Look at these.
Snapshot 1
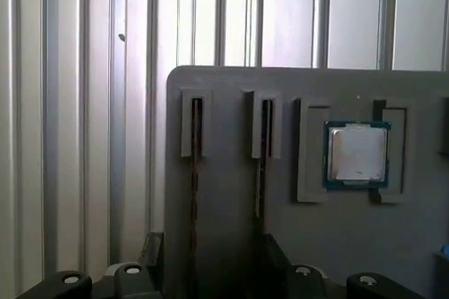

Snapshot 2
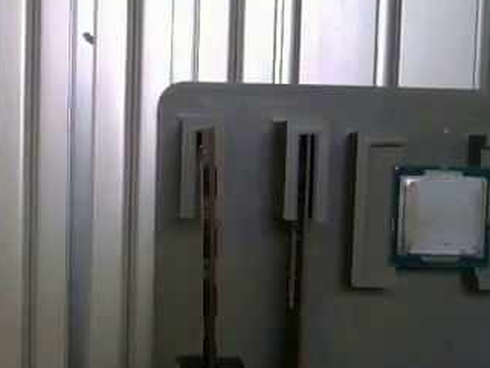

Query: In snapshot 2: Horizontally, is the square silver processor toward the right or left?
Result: Right.
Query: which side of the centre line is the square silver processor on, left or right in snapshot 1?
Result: Right.
